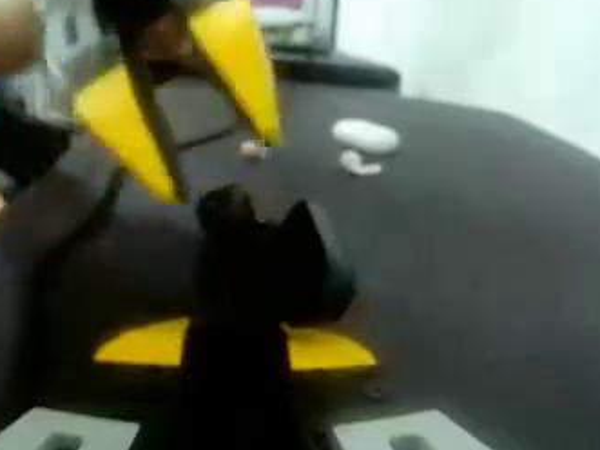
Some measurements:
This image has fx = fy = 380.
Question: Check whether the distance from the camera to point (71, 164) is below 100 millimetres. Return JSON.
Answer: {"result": false}

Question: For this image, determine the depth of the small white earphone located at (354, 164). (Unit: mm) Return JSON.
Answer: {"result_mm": 289}

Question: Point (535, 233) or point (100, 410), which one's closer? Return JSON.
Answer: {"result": "point (100, 410)"}

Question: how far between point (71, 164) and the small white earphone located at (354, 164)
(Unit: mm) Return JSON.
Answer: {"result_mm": 212}

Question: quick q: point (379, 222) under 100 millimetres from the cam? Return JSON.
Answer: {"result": false}

